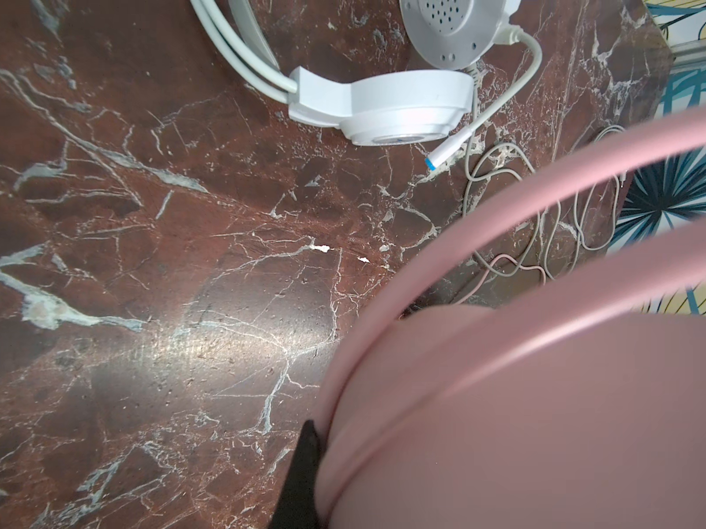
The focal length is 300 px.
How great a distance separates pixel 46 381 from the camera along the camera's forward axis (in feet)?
0.590

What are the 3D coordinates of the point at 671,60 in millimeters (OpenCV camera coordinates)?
(590, -357, 615)

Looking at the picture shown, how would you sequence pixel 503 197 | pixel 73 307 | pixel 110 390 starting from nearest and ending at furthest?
pixel 503 197 → pixel 73 307 → pixel 110 390

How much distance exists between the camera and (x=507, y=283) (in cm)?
48.6

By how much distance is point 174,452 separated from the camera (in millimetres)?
243

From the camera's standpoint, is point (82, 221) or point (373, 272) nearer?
point (82, 221)

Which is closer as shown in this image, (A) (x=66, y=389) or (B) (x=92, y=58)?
(B) (x=92, y=58)

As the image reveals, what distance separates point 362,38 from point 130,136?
7.65 inches

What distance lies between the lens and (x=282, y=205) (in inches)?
9.63

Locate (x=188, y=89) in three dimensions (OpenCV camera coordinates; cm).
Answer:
(-11.0, -10.9, 18.8)

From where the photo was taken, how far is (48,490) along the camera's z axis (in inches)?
7.69

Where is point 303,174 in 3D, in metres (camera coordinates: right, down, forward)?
(-0.043, -0.071, 0.249)

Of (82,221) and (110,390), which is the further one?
(110,390)

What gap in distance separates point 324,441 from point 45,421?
9.30 inches

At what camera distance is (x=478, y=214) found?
0.065 metres

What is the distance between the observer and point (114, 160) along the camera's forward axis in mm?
174

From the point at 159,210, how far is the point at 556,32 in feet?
1.616

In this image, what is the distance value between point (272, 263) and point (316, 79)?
13.6cm

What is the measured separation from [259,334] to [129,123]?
176mm

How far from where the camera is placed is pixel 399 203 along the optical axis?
0.318 m

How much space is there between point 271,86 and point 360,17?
4.20 inches

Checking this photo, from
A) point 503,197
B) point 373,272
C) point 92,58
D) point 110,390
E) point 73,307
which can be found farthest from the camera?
point 373,272

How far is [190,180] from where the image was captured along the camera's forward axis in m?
0.201
